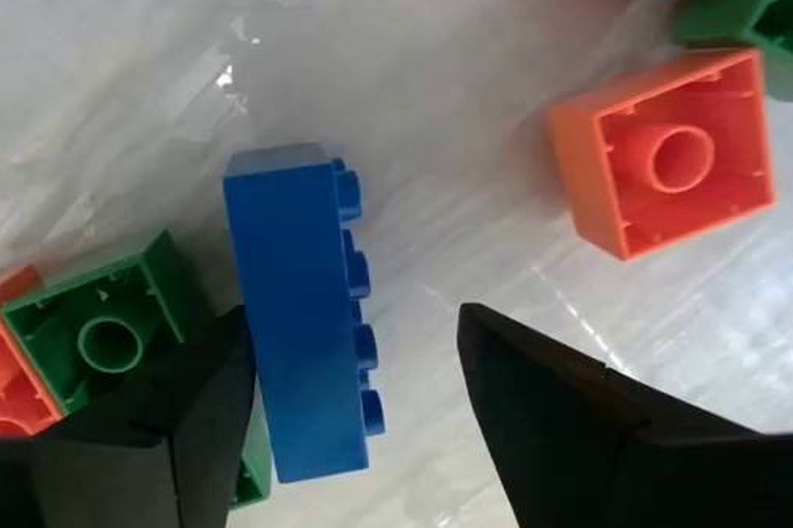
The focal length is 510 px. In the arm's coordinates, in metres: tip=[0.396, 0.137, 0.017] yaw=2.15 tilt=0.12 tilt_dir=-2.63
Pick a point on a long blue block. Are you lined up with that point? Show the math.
Long blue block: at (302, 319)
Spot straight below the gripper: (371, 330)
Error right in the picture: about -0.014 m
Error up in the picture: about 0.008 m
Picture right, in the arm's axes = (cos(yaw), sin(yaw)) = (cos(2.15), sin(2.15)) = (-0.547, 0.837)
Picture up, in the arm's axes = (-sin(yaw), cos(yaw)) = (-0.837, -0.547)
Move = error right * picture right + error up * picture up = -0.014 * (-0.547, 0.837) + 0.008 * (-0.837, -0.547) = (0.001, -0.016) m
Target = tip + move = (0.396, 0.137) + (0.001, -0.016) = (0.397, 0.121) m
Distance to move = sqrt(0.001^2 + (-0.016)^2) = 0.016 m
Lined up (within 0.02 m)? 0.016 < 0.02, so yes
